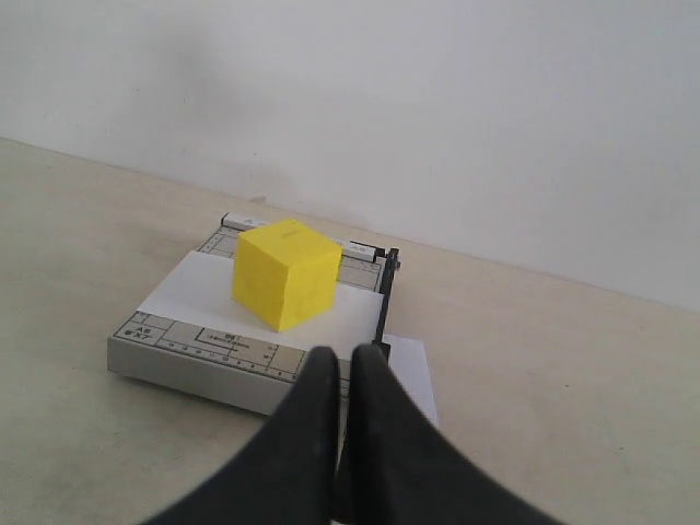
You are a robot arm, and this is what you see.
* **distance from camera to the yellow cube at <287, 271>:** 39.4 cm
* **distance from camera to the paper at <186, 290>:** 45.0 cm
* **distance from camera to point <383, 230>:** 69.6 cm
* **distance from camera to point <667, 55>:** 54.3 cm
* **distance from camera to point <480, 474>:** 7.0 cm
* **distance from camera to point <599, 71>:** 56.3 cm
